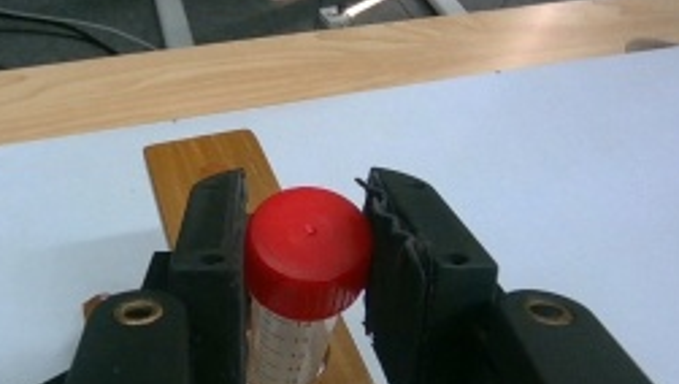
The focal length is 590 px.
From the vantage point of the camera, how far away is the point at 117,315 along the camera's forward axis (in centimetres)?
6.6

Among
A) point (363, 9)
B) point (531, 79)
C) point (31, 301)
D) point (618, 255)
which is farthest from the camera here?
point (363, 9)

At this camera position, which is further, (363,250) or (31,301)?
(31,301)

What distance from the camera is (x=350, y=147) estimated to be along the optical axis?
1.024ft

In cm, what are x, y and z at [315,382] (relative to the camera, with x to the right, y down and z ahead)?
(-0.5, 4.0, 12.4)

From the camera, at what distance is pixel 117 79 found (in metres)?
0.357

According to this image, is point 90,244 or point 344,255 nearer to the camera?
point 344,255

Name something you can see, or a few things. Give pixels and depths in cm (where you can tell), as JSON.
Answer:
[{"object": "wooden rack", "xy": [220, 166]}, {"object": "red-capped tube", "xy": [304, 282], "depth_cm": 8.1}]

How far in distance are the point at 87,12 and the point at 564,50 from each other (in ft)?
4.564

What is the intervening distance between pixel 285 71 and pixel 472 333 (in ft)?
1.079

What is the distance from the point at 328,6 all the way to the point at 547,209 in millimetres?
1431

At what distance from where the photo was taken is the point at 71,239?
24.5 centimetres

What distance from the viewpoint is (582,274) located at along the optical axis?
0.275 m

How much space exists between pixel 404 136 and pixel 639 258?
0.123 metres

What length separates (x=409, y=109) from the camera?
34.0 cm

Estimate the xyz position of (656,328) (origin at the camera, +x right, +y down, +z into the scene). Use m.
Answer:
(0.128, 0.056, 0.260)

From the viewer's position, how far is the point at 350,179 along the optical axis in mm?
296

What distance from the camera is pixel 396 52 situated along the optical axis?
41.8cm
